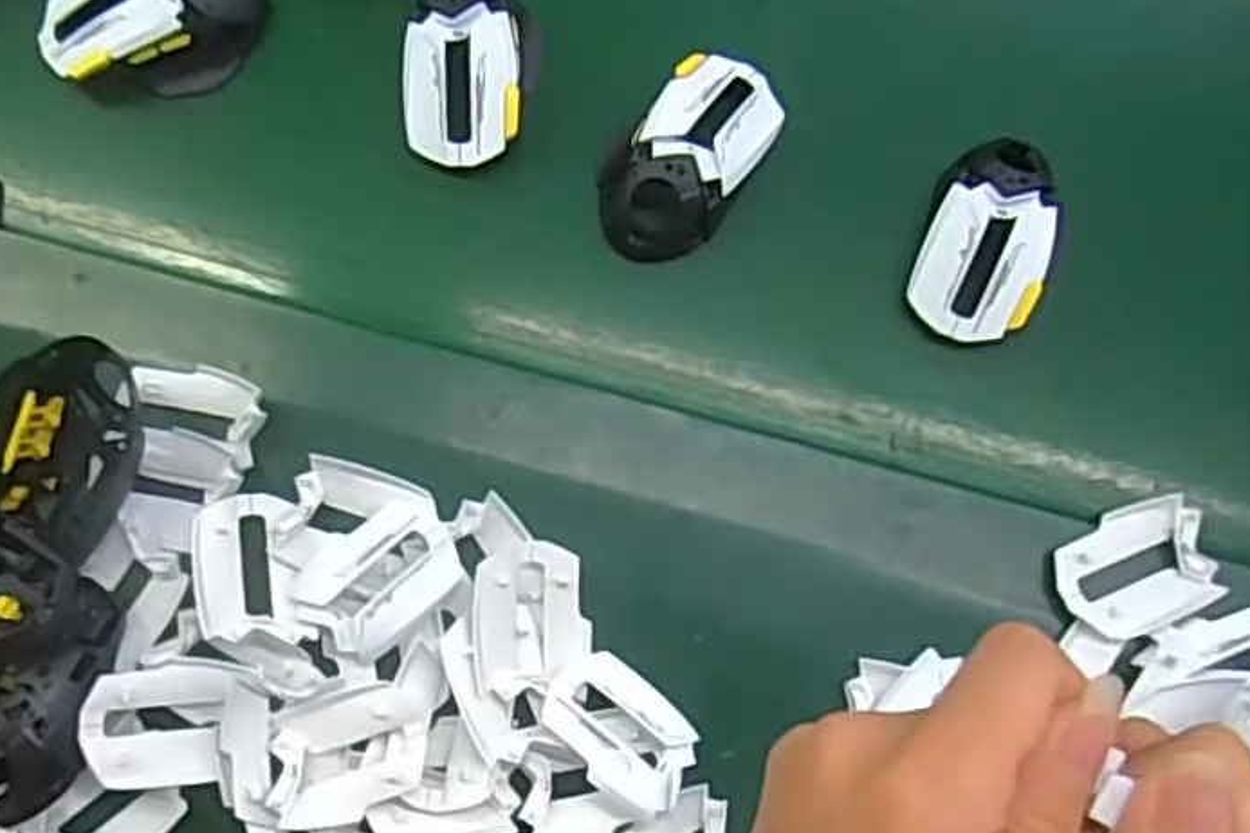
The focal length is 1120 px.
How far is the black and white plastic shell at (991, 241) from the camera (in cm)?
59.4
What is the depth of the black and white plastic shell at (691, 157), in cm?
59.4
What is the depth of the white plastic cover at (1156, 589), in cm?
57.9
